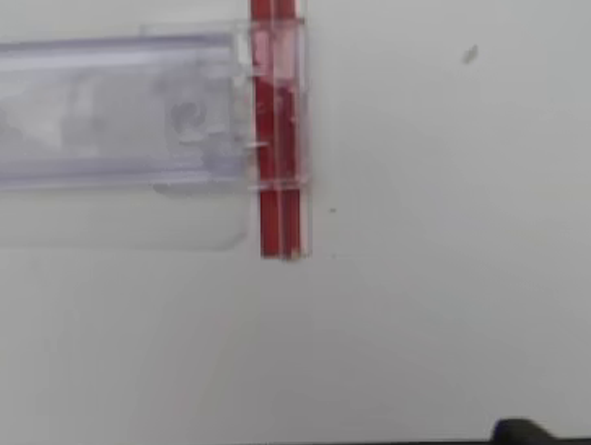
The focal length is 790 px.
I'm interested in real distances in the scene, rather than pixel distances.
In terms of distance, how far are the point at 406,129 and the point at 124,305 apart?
8.3 centimetres

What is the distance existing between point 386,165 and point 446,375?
0.061 meters

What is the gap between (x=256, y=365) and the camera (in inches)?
8.28

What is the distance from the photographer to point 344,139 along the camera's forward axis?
0.631 ft

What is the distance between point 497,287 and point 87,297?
4.14 inches

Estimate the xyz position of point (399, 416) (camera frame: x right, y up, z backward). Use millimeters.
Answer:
(28, -53, -217)

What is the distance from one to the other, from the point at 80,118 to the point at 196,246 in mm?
42

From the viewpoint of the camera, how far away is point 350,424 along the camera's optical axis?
21.7cm

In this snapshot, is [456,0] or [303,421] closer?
[456,0]

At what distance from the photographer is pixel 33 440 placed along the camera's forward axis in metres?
0.215

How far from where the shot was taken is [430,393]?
0.215 m

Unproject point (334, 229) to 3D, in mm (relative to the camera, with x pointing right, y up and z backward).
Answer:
(10, -2, -199)

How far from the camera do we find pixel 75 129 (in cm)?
18.7

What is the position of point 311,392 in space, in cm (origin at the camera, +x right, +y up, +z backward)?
(0.4, -4.6, -21.3)

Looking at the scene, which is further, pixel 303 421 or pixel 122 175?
pixel 303 421

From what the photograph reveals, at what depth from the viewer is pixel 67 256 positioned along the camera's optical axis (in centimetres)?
19.8

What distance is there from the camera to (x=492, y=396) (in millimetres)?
216

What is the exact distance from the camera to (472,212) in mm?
199

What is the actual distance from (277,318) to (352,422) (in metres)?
0.038

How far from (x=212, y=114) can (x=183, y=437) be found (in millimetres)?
91
